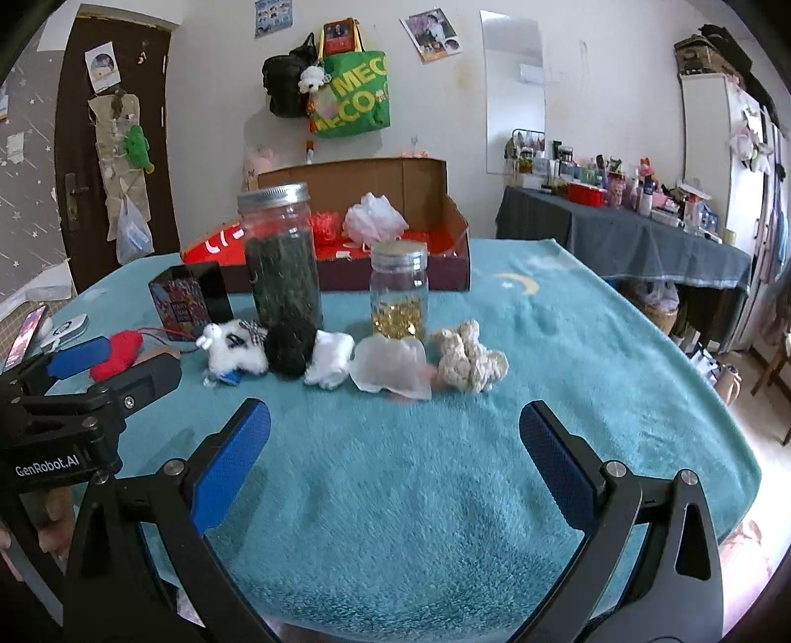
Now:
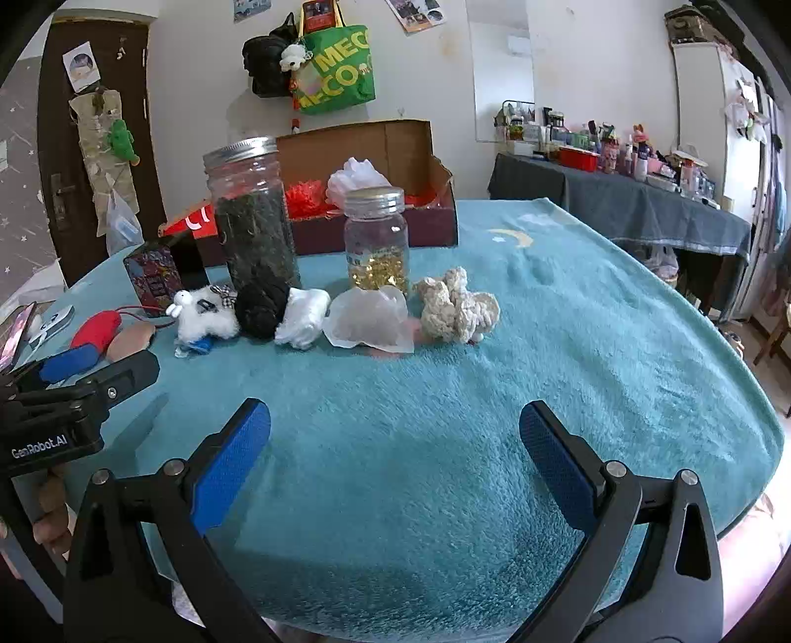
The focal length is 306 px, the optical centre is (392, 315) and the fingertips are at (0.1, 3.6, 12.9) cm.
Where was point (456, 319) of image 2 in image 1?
[470, 374]
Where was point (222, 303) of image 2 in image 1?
[251, 340]
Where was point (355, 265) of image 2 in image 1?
[378, 314]
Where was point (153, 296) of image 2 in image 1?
[177, 321]
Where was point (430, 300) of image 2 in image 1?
[447, 352]
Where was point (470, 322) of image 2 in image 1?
[483, 377]
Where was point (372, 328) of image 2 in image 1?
[393, 374]
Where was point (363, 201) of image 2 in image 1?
[390, 257]
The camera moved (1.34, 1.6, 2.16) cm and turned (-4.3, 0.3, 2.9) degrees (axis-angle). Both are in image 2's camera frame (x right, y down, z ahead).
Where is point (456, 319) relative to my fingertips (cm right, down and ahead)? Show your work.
Match in image 1: (470, 374)
Lens distortion: small
Corrected for the turn = (470, 374) rotated by (4.3, -0.3, -2.9) degrees = (470, 347)
Parallax in y = 347 - 319 = 28 px
Pixels from centre = 347 - 315 = 32 px
Depth = (focal length * move down - pixels from centre * move ahead) / parallax = (306 * 1.6 - 32 * 2.16) / 28 = (489.6 - 69.12) / 28 = 420.48 / 28 = 15.0 cm
Right of the camera = (x - centre x) * depth / focal length = (456 - 392) * 15.0 / 306 = 3.1 cm
Down from the camera = (y - centre y) * depth / focal length = (319 - 315) * 15.0 / 306 = 0.2 cm
Offset = (right, down, depth) - fingertips = (3.1, 0.2, 15.0) - (0.1, 3.6, 12.9) = (3.0, -3.4, 2.1) cm
Between the fingers? no
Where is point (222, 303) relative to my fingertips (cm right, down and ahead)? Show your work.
Match in image 1: (251, 340)
Lens distortion: too large to triangulate
Depth: about 19.3 cm
Right of the camera: about -12.1 cm
Down from the camera: about -0.8 cm
Offset = (right, down, depth) - fingertips = (-12.1, -0.8, 19.3) - (0.1, 3.6, 12.9) = (-12.2, -4.4, 6.4) cm
Between the fingers? no
